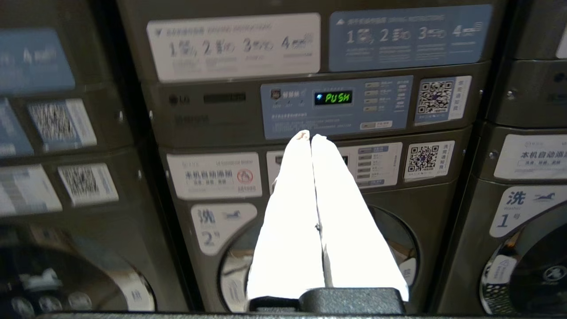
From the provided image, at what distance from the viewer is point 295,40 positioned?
18.90 inches

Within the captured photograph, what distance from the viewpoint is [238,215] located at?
64.8 cm

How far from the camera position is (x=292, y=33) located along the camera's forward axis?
1.555 feet

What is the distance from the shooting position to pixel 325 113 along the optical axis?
541 mm

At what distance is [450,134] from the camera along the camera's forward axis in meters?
0.594

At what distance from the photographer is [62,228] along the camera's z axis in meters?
0.650

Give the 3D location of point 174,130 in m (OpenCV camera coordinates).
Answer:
(-0.207, -0.061, 0.551)

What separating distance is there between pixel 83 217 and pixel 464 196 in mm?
891

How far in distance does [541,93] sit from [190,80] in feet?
2.123

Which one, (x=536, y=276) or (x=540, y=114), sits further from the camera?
(x=536, y=276)

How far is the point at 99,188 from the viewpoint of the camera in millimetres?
611

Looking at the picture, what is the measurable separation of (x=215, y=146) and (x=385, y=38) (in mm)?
361

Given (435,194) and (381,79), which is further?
(435,194)

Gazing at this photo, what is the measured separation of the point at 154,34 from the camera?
46.9cm

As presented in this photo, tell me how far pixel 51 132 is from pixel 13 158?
97 mm

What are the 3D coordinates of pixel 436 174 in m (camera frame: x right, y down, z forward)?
(0.340, 0.027, 0.641)

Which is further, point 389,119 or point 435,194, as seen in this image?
point 435,194

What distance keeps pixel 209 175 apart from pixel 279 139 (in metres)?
0.165

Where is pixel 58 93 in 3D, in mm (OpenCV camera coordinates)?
(-401, -123, 513)

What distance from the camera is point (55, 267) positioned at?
0.720 m

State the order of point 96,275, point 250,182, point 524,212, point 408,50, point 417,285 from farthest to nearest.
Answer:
1. point 417,285
2. point 96,275
3. point 524,212
4. point 250,182
5. point 408,50

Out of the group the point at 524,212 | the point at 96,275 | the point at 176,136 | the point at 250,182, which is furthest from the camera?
the point at 96,275

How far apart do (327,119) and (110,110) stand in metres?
0.412
